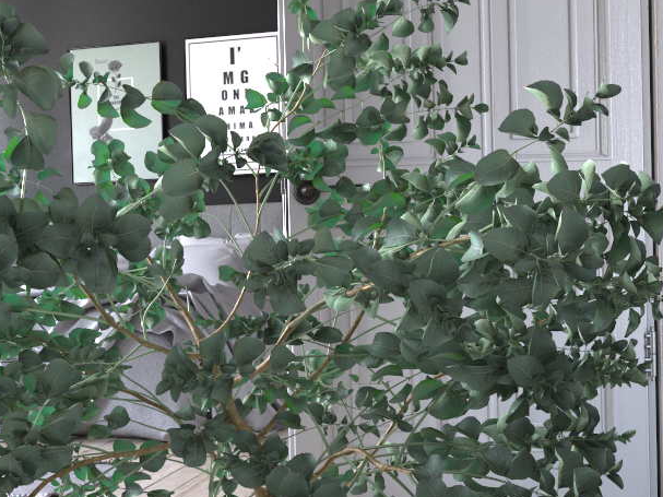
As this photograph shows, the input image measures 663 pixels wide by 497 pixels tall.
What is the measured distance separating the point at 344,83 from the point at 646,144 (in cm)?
204

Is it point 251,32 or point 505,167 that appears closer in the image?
point 505,167

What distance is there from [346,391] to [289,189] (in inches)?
66.8

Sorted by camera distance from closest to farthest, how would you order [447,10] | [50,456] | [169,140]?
1. [50,456]
2. [447,10]
3. [169,140]

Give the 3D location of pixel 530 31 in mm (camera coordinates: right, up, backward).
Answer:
(585, 640, -2927)

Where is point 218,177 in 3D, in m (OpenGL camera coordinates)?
(-0.08, 0.05, -0.70)

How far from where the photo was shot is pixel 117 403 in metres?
4.44

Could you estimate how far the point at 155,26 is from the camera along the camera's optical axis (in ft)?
24.9

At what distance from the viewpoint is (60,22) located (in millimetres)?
7737

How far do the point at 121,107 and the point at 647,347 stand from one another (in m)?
2.24

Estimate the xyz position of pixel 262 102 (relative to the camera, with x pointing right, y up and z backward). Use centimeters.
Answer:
(-8, 17, -116)

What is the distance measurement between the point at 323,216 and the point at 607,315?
0.43m

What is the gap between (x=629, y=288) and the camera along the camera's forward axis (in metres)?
0.73

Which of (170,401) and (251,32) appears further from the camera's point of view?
(251,32)

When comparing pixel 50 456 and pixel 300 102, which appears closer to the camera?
pixel 50 456

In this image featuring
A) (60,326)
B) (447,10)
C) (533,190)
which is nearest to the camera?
(533,190)

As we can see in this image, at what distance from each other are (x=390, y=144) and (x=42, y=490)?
68.1 inches

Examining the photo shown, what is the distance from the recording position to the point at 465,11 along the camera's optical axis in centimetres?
290

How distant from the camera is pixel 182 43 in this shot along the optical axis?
7466 mm

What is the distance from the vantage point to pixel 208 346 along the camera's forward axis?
790mm

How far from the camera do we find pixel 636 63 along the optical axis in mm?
2923

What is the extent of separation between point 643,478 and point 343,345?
2081 mm

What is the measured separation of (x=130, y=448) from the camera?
1126mm
